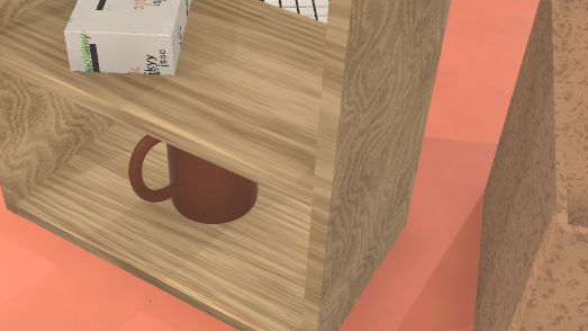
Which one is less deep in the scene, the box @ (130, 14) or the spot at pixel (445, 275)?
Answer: box @ (130, 14)
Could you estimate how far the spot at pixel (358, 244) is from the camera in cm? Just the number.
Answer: 51.1
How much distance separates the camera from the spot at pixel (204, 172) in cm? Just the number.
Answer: 57.2
